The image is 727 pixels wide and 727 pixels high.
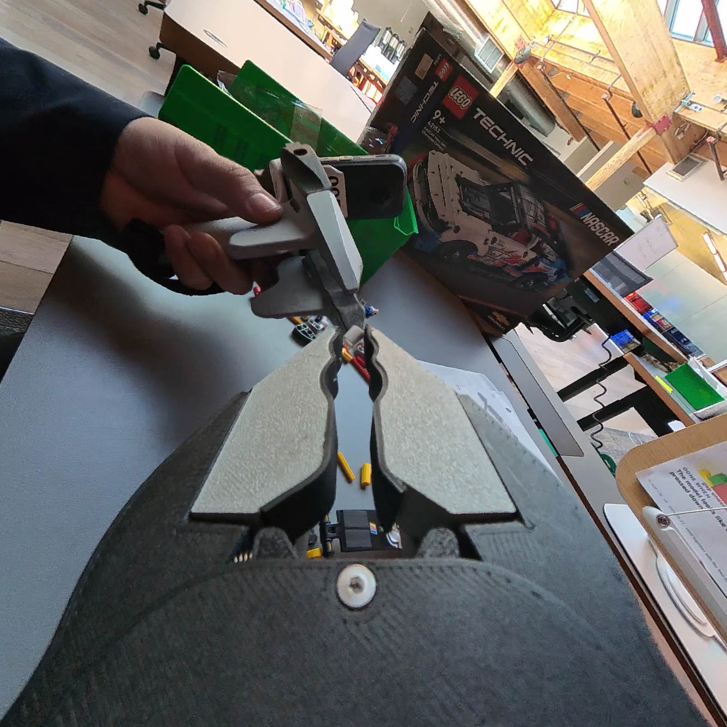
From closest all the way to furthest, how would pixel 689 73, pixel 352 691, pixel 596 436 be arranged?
pixel 352 691 → pixel 596 436 → pixel 689 73

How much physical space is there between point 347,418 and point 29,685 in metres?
0.247

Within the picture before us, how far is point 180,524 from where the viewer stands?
0.061m

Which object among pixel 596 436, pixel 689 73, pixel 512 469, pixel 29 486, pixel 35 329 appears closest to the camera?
pixel 512 469

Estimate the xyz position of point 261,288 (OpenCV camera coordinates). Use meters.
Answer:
(-0.070, -0.052, 0.222)

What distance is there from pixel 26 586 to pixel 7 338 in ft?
0.918

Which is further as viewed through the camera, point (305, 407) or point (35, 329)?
point (35, 329)

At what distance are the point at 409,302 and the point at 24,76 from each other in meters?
0.435

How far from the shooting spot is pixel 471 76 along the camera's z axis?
0.481m

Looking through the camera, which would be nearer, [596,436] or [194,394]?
[194,394]

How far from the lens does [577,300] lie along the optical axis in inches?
69.20

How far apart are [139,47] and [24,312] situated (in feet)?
8.838

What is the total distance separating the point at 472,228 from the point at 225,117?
1.439 feet

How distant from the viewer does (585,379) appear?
1893 mm

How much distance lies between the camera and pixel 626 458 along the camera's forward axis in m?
0.409

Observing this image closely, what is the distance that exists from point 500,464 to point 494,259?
0.625 m

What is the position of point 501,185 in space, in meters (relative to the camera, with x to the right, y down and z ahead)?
(0.232, -0.300, 0.551)

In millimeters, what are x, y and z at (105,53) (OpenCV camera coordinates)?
(-1597, -1927, 1964)

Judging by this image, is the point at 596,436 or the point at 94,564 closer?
the point at 94,564

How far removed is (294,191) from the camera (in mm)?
187

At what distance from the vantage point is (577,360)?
4.055m

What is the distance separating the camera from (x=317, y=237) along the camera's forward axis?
160 millimetres

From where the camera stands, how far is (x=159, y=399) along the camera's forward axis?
20.4cm
